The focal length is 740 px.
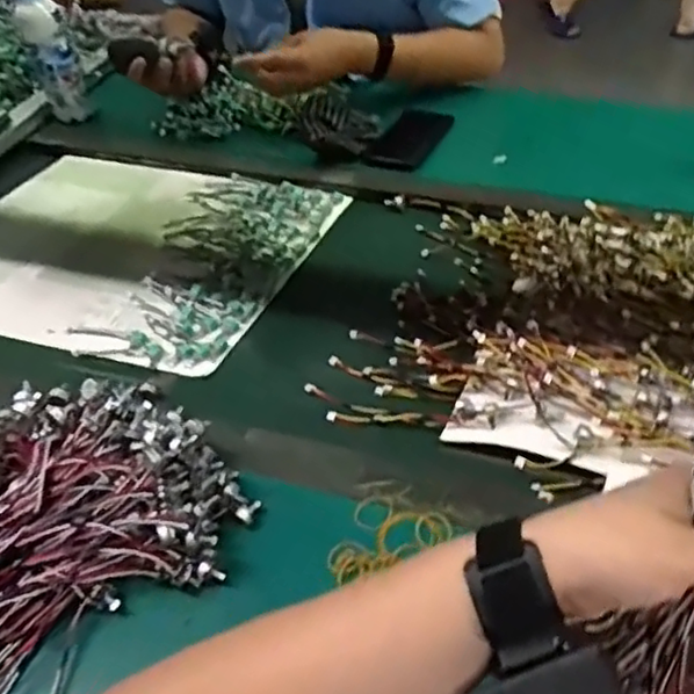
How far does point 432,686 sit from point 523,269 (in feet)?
1.743

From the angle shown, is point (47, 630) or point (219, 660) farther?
point (47, 630)

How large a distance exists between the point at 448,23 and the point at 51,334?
69.8 cm

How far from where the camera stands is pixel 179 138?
111.9 cm

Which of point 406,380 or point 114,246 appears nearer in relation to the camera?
point 406,380

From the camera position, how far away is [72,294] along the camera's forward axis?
2.833 ft

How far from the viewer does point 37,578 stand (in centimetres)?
55.0

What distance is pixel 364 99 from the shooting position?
3.765ft

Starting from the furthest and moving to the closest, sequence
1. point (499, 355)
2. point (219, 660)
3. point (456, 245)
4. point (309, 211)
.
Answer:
point (309, 211)
point (456, 245)
point (499, 355)
point (219, 660)

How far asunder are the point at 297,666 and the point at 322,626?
0.019m

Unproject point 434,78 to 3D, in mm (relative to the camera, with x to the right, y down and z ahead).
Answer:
(134, -408, 1100)

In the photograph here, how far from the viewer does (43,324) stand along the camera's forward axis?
0.826 m

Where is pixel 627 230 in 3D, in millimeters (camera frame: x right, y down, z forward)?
(307, -129, 776)

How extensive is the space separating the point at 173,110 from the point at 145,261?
1.069ft

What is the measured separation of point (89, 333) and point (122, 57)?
445mm

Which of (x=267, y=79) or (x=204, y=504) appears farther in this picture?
(x=267, y=79)

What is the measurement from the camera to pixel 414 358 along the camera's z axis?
28.57 inches

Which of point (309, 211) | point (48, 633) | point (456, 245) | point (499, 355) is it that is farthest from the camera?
point (309, 211)

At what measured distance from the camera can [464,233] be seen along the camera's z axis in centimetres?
86.5

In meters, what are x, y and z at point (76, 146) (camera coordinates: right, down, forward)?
(-0.387, -0.294, 1.138)

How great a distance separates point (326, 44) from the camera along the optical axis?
997 millimetres

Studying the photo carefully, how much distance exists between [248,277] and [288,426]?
240 mm

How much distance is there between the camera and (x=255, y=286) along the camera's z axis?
0.838 meters
